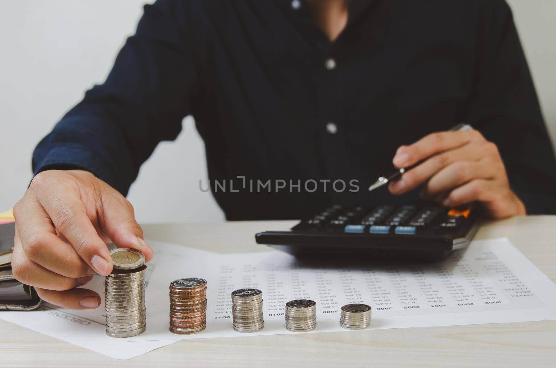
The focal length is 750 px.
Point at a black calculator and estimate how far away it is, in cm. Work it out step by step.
Position in the image: (378, 232)
Opposite edges: (255, 239), (477, 227)
Span in the image = sqrt((477 - 255)**2 + (239 - 227)**2) = 222 px
Actual span ~ 16.1 cm
Distance from the camera = focal length * actual span / span in the image = 750 * 16.1 / 222 = 54.4 cm
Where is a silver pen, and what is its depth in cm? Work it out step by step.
Position in the image: (404, 169)
Opposite edges: (368, 189), (467, 124)
Span in the image = sqrt((467 - 368)**2 + (189 - 124)**2) = 118 px
Actual span ~ 10.3 cm
Distance from the camera = focal length * actual span / span in the image = 750 * 10.3 / 118 = 65.5 cm
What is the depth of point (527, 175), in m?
0.811
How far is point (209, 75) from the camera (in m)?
0.874
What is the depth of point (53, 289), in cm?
45.1
